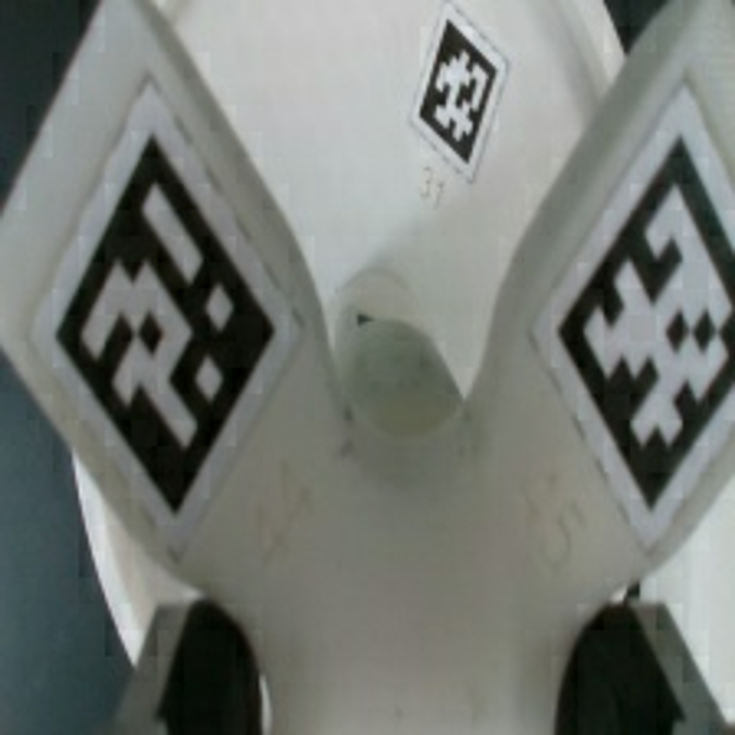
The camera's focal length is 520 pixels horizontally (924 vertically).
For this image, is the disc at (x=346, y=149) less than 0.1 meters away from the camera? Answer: no
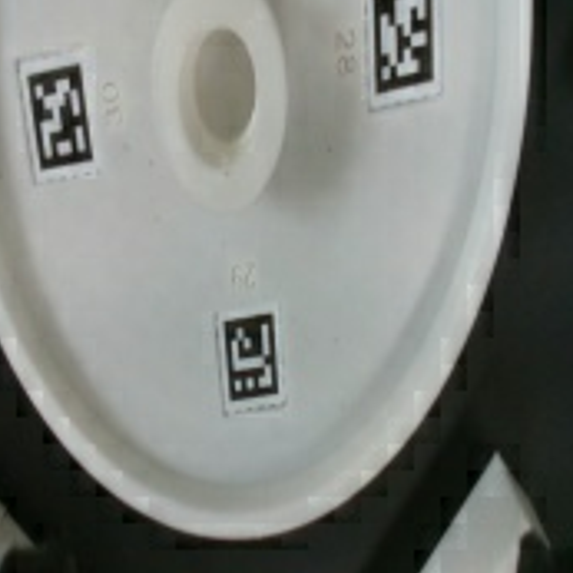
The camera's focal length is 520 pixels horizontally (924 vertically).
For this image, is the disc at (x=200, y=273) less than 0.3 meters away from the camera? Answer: yes
